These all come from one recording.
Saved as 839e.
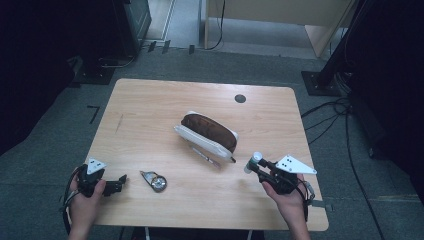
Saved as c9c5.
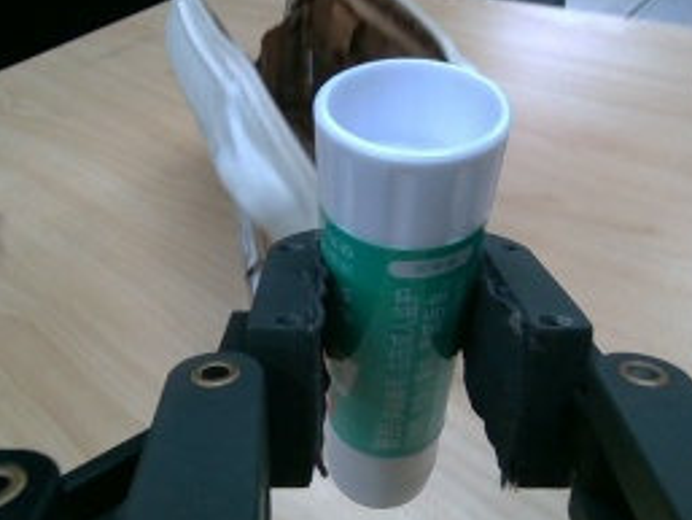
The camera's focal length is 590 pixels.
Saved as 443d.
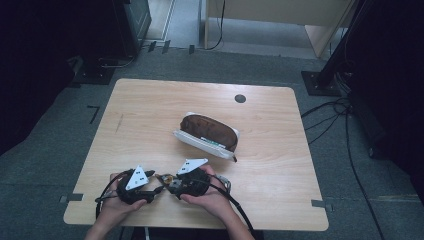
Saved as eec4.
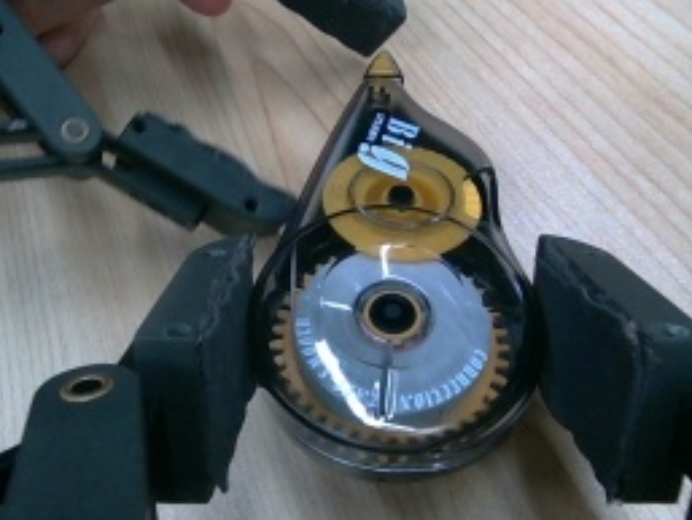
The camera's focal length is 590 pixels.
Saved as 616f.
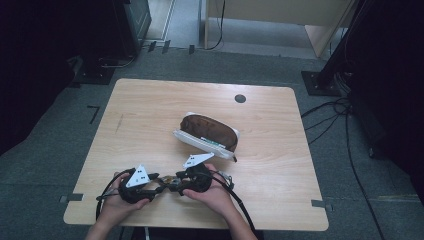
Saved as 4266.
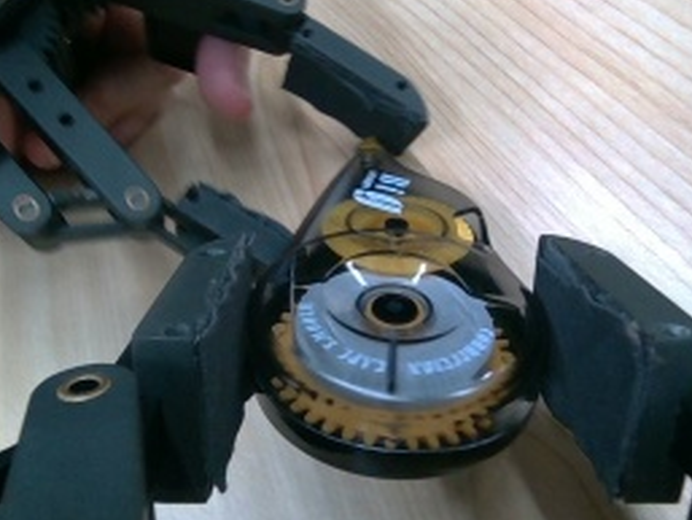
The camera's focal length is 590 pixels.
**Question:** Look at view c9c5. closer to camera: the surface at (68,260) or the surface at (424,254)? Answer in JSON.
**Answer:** {"value": "surface at (424,254)"}

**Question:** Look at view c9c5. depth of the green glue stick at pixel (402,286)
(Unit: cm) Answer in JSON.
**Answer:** {"value_cm": 8.2}

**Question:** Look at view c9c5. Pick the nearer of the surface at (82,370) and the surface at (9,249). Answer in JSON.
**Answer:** {"value": "surface at (82,370)"}

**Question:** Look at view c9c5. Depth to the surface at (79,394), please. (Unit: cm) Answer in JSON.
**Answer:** {"value_cm": 24.4}

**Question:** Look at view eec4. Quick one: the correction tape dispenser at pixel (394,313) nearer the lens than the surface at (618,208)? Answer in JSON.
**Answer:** {"value": true}

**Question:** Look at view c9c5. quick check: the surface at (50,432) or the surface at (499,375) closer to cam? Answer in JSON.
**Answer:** {"value": "surface at (499,375)"}

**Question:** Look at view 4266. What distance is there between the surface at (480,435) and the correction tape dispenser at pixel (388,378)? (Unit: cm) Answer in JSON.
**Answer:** {"value_cm": 1.4}

